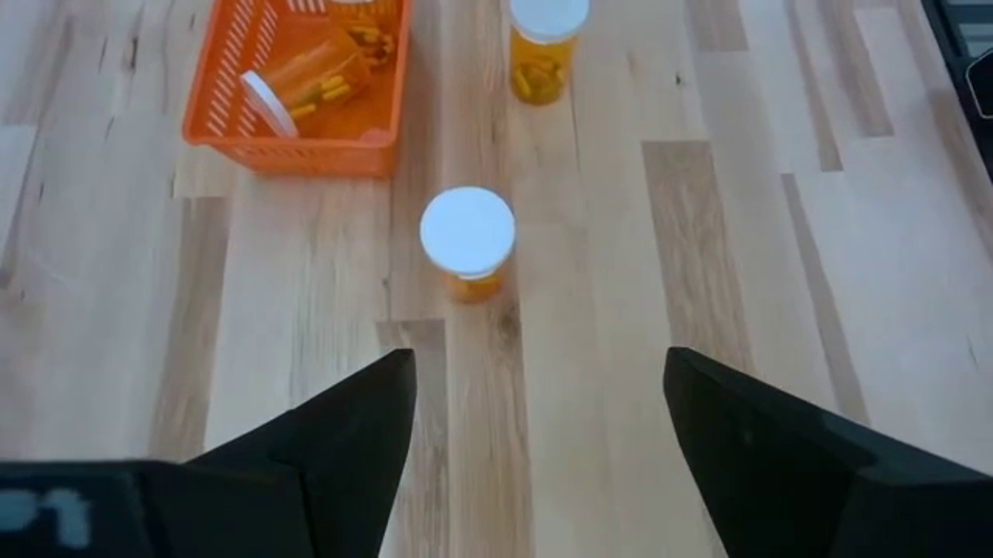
**Question:** Estimate the true distance between the orange basket at (x=256, y=28) and the pill bottle at (x=467, y=222). (in cm) Roughly is fine.
**Answer:** 21 cm.

**Question:** Hey, how wide's the pill bottle at (x=467, y=222) (cm)? Roughly is fine.
**Answer:** 4 cm.

**Question:** Please compare the pill bottle at (x=467, y=222) and the white cap at (x=264, y=99) and say which is nearer to the camera.
**Answer:** The pill bottle.

**Question:** Depth estimate for the orange basket, please. (in cm) Roughly is fine.
**Answer:** 32 cm.

